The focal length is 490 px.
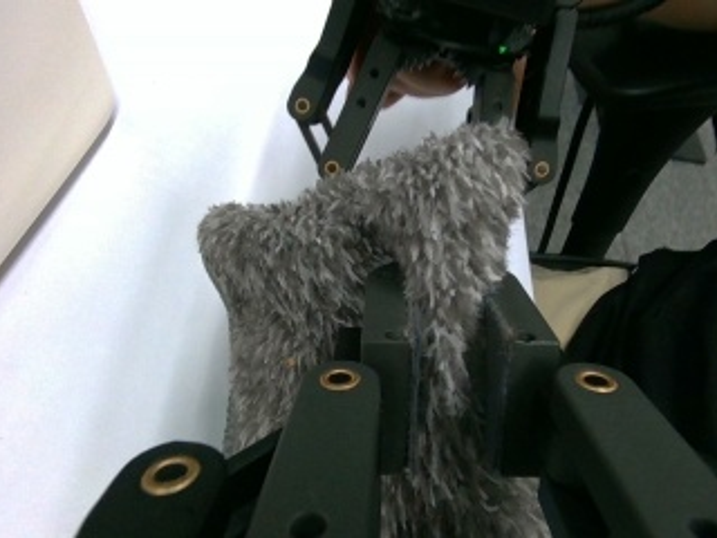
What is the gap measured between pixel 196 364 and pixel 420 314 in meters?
0.19

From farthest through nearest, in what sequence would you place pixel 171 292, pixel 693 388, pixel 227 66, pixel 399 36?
pixel 227 66
pixel 693 388
pixel 171 292
pixel 399 36

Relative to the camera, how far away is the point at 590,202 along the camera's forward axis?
51.4 cm

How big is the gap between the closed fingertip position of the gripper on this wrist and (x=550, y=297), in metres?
0.32

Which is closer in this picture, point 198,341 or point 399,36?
point 399,36

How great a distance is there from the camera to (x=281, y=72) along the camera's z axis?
0.34 metres

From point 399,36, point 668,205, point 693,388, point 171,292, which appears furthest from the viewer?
point 668,205

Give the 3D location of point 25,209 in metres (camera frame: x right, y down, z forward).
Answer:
(-0.169, -0.030, 0.260)

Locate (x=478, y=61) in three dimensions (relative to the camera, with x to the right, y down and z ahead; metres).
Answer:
(0.039, -0.068, 0.156)

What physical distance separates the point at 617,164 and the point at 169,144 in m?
0.40

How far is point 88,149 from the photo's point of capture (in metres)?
0.29

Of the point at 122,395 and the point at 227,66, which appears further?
the point at 227,66

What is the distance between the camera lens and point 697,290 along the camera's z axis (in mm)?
337

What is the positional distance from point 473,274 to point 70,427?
0.22 m

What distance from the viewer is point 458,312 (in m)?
0.09

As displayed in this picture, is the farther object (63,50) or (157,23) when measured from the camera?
(157,23)

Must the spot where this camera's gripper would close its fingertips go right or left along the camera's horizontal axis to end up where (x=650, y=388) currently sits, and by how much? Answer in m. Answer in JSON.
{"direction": "right", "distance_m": 0.176}

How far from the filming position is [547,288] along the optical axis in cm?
40.1

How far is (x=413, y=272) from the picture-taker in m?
0.09

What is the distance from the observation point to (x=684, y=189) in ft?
4.01

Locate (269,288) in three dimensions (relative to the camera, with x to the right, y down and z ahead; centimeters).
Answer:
(-1.9, 0.4, 10.7)

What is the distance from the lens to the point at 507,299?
3.38 inches

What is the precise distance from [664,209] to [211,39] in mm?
1217

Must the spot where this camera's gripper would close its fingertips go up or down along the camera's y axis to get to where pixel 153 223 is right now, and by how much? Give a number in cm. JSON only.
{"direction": "up", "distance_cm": 3.3}

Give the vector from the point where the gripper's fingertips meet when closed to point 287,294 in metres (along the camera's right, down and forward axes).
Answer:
(-0.033, -0.002, -0.008)

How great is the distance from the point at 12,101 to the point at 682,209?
4.532 ft
